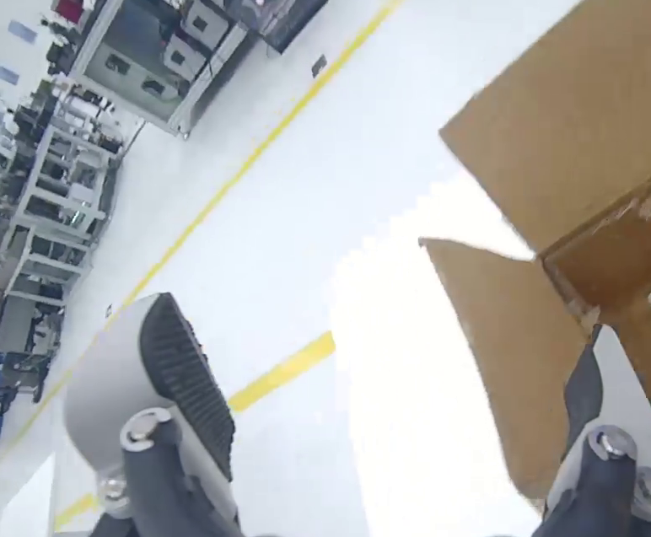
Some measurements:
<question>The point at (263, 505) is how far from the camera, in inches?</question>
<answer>Close to 60 in.</answer>
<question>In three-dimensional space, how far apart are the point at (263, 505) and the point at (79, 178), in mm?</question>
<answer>My estimate is 4283 mm.</answer>
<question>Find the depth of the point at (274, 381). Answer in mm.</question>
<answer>About 1723 mm.</answer>
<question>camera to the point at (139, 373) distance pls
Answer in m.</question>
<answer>It's 0.09 m away.</answer>
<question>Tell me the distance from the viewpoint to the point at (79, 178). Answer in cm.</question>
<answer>Close to 462 cm.</answer>
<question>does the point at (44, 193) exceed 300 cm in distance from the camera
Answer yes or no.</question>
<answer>yes</answer>
